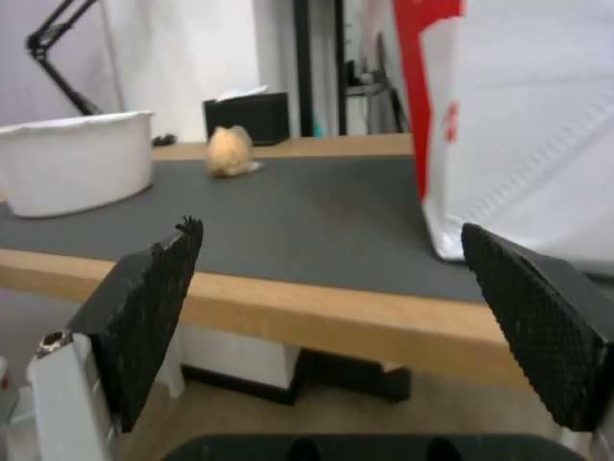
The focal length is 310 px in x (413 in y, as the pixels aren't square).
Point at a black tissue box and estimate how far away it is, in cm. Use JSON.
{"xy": [261, 114], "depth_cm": 76.5}
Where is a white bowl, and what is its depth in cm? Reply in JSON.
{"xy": [67, 165], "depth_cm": 40.0}
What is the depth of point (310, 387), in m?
1.197
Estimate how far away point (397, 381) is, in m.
1.138
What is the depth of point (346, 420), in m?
1.071
